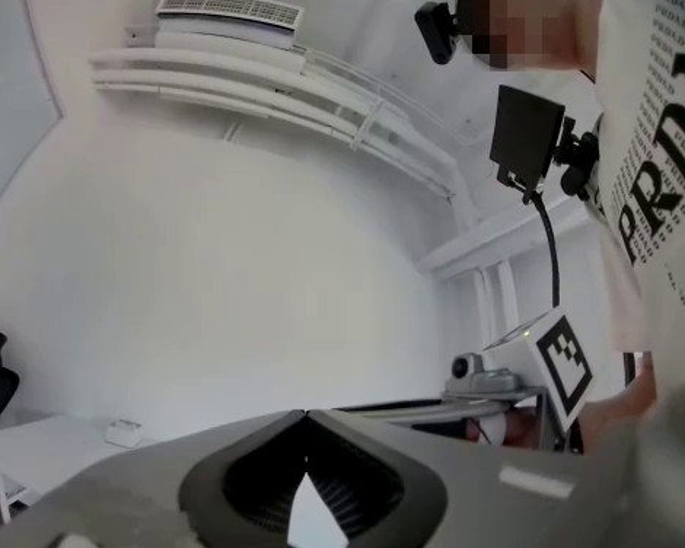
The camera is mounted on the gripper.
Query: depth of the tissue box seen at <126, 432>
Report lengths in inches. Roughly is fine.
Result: 19 inches.
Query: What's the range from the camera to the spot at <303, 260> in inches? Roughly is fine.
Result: Its depth is about 53 inches.
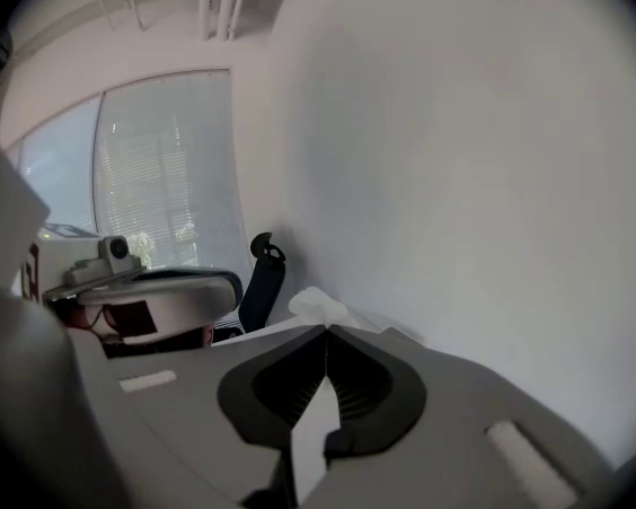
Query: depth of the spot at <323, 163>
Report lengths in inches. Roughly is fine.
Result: 23 inches.
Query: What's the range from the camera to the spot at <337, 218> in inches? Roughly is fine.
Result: Its depth is about 24 inches.
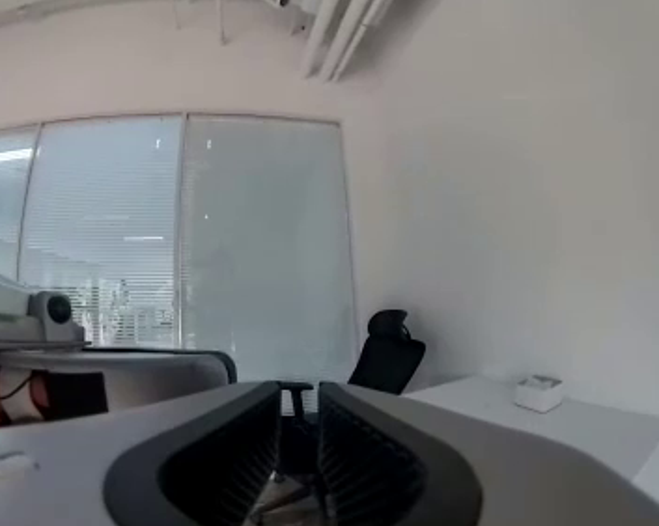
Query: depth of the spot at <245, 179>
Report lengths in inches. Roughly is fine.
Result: 66 inches.
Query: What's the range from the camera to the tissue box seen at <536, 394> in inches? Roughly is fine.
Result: Its depth is about 32 inches.
